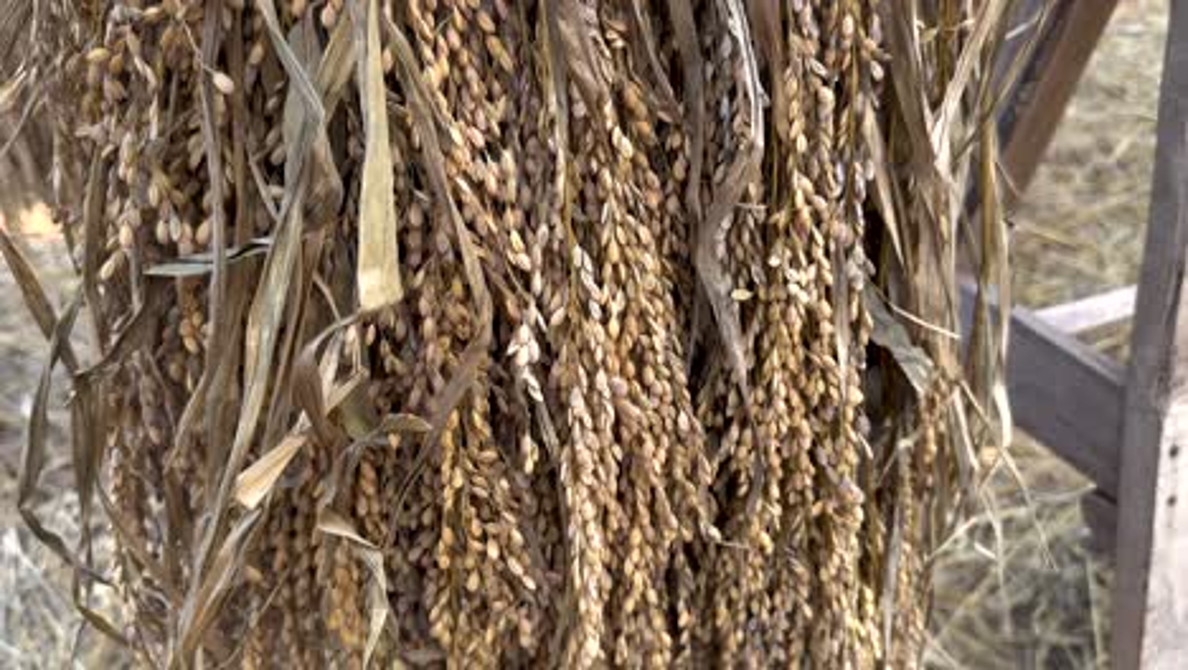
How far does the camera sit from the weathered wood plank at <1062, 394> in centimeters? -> 108.8 cm.
